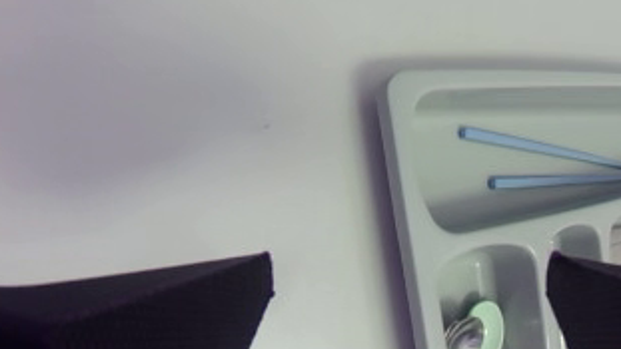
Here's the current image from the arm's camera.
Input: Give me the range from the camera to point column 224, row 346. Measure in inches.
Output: 3.4 inches
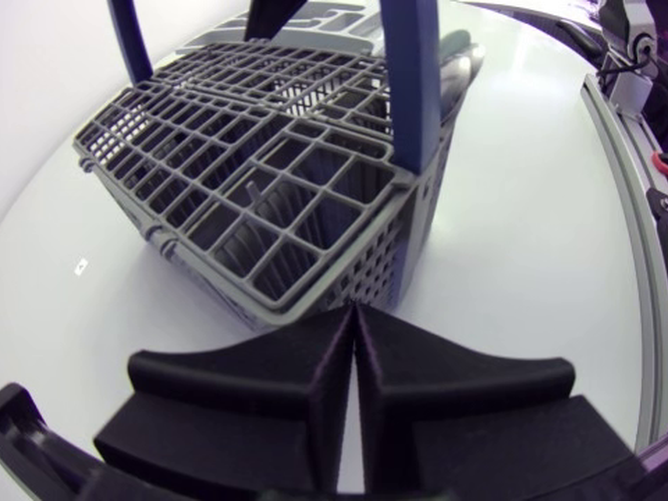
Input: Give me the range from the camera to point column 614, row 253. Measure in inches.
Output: 7.7 inches
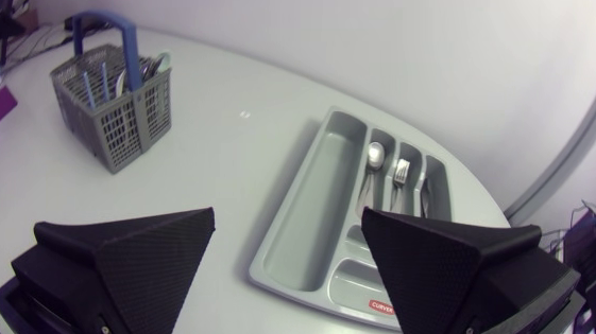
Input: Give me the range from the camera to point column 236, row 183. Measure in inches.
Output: 13.9 inches
